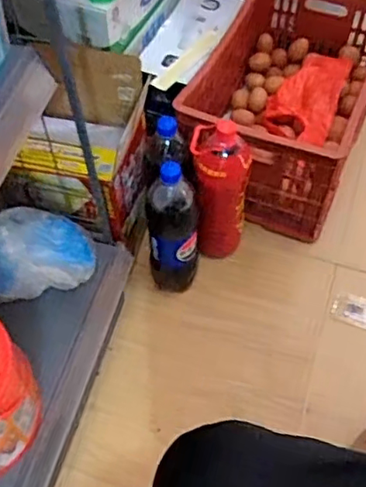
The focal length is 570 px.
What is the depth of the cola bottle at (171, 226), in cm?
96.1
